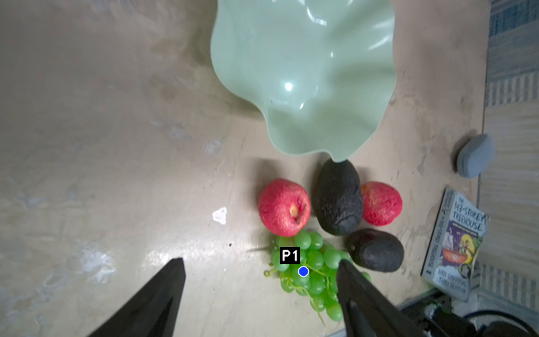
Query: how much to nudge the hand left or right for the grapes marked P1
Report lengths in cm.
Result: Right by 4.8 cm
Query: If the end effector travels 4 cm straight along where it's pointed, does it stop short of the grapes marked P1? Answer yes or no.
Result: Yes
